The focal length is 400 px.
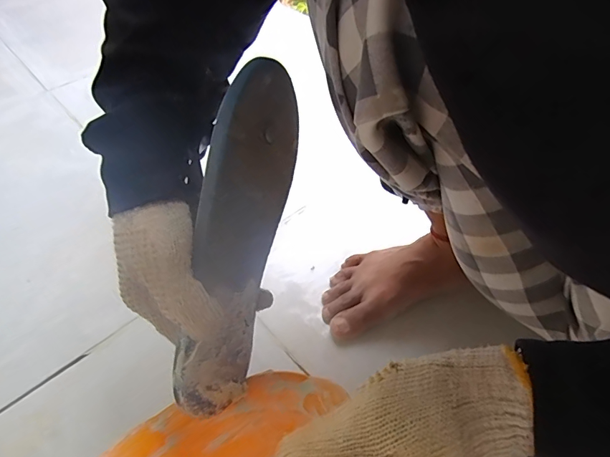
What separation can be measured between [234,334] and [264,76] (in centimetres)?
18.1

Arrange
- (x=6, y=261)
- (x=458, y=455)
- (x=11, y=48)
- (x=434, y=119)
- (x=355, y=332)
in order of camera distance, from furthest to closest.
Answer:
(x=11, y=48) > (x=6, y=261) > (x=355, y=332) > (x=434, y=119) > (x=458, y=455)

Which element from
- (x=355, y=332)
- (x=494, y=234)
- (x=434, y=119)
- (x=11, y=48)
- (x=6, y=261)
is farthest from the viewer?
(x=11, y=48)

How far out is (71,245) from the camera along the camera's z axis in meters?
0.543

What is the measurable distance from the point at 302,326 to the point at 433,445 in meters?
0.283

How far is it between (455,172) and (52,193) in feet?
2.002

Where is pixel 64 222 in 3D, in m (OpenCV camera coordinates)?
(-0.346, -0.009, 0.569)

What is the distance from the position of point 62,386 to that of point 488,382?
0.421m

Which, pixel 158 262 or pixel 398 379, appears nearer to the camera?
pixel 398 379

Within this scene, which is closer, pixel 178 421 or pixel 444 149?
pixel 444 149

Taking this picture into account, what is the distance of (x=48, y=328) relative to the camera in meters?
0.461

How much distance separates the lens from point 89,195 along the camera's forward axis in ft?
1.952

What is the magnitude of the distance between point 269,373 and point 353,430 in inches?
5.54

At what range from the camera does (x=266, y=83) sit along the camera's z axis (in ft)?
0.852

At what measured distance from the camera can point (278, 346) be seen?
1.427 feet

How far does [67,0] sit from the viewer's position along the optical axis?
1118 millimetres

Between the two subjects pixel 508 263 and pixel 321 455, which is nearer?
pixel 321 455

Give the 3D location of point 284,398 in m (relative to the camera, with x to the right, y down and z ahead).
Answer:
(-0.015, 0.127, 0.298)

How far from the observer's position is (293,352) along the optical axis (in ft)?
1.419

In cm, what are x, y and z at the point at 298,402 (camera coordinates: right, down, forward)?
(-0.5, 12.7, 29.0)

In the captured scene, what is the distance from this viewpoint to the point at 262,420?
30.0cm

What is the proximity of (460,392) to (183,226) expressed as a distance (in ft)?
0.583

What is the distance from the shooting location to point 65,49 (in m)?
1.041
